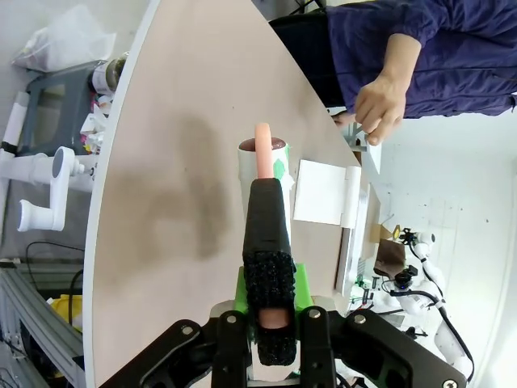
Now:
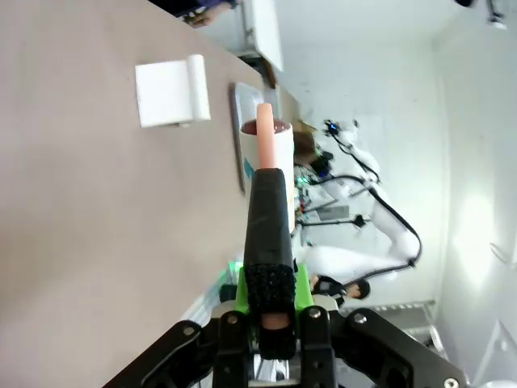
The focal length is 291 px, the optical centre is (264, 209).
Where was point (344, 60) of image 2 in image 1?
[429, 167]
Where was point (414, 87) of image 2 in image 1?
[490, 206]
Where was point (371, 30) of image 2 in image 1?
[460, 142]
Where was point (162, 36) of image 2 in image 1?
[320, 132]
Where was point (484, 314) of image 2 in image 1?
out of view
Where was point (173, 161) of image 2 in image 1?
[303, 254]
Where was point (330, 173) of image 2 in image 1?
[409, 287]
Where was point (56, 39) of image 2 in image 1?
[256, 114]
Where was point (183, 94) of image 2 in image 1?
[337, 200]
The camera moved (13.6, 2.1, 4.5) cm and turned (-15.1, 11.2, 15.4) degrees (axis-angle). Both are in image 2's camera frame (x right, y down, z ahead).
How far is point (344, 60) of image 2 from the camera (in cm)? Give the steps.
Same point in image 1: (429, 167)
Lens distortion: too large to triangulate
Estimated depth ~ 379.0 cm
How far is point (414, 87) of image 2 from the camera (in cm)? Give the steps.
Same point in image 1: (490, 206)
Lens distortion: too large to triangulate
Estimated depth ~ 359.4 cm
